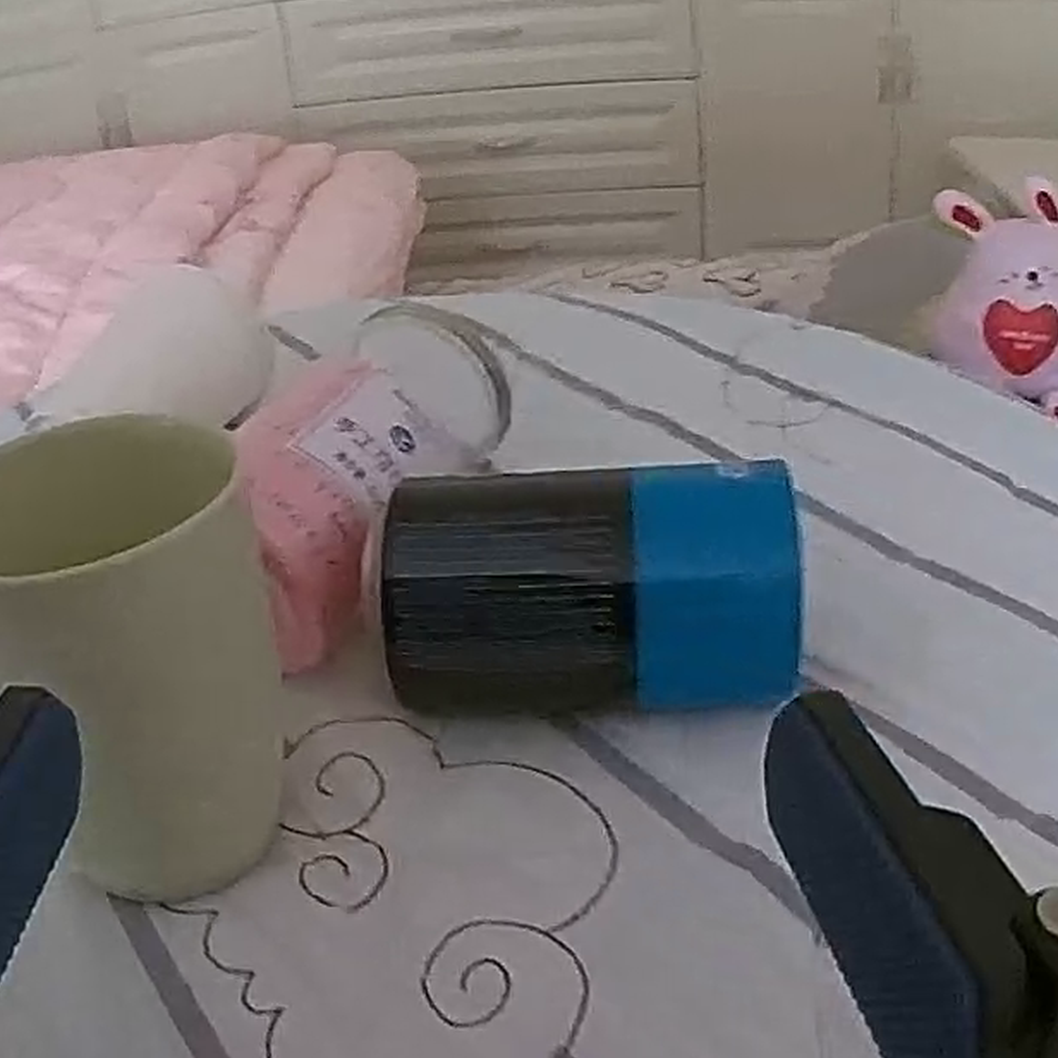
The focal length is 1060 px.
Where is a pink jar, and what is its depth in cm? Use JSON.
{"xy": [344, 486], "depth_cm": 30.3}
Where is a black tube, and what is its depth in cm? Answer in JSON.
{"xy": [589, 591], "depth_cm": 25.4}
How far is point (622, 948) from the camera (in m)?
0.214
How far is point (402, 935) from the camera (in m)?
0.224
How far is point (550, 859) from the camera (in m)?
0.239
